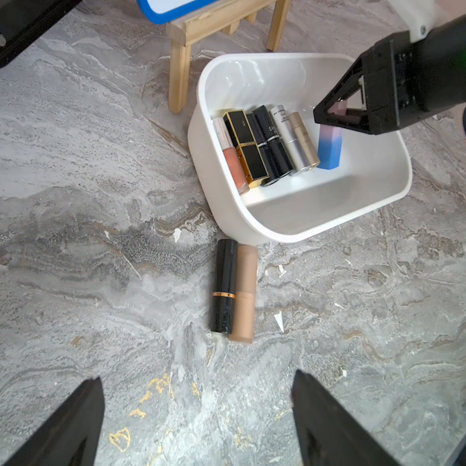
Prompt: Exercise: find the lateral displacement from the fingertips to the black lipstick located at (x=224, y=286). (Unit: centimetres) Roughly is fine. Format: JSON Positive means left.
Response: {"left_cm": -2}

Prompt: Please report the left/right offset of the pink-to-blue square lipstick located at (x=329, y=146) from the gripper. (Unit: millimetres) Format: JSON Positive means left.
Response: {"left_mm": -147}

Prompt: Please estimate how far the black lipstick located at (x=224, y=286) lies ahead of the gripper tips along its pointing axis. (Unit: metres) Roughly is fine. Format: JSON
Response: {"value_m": 0.12}

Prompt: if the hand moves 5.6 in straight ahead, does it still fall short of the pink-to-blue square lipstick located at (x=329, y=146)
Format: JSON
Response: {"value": true}

